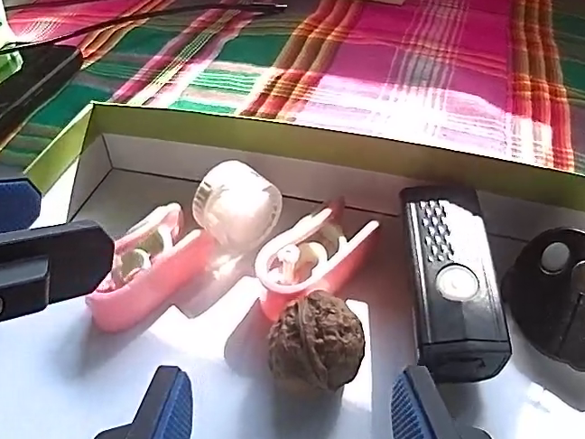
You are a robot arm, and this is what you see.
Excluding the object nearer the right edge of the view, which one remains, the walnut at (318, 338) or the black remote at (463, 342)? the walnut
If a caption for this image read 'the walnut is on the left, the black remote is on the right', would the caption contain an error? no
